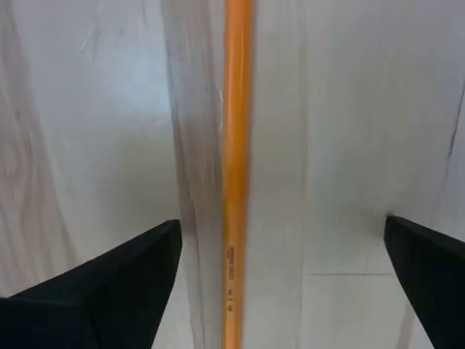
[request] I need to point straight at the orange pencil at (240, 24). How much left/right, how much up/down?
[reply] Go 0.014 meters to the left and 0.066 meters up.
